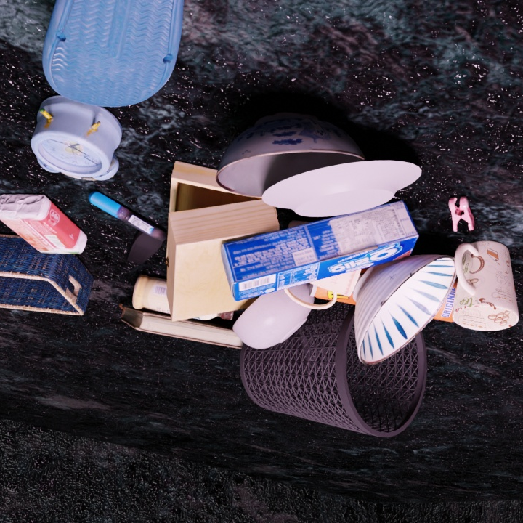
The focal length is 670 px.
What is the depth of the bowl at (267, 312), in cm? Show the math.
Opposite edges: (243, 343), (309, 285)
Physical size: about 13.0 cm
Size in the image = sqrt((309 - 243)^2 + (343 - 285)^2) = 88 px
Distance = focal length * physical size / size in the image = 670 * 13.0 / 88 = 99.0 cm
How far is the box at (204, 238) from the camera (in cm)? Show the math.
Opposite edges: (183, 162), (183, 319)
Physical size: about 20.8 cm
Size in the image = 319 - 162 = 157 px
Distance = focal length * physical size / size in the image = 670 * 20.8 / 157 = 88.8 cm
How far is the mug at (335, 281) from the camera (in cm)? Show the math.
Opposite edges: (304, 221), (304, 308)
Physical size: about 11.2 cm
Size in the image = 308 - 221 = 87 px
Distance = focal length * physical size / size in the image = 670 * 11.2 / 87 = 86.3 cm
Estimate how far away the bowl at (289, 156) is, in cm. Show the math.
Opposite edges: (216, 181), (347, 134)
Physical size: about 13.9 cm
Size in the image = sqrt((347 - 216)^2 + (181 - 134)^2) = 139 px
Distance = focal length * physical size / size in the image = 670 * 13.9 / 139 = 67.0 cm
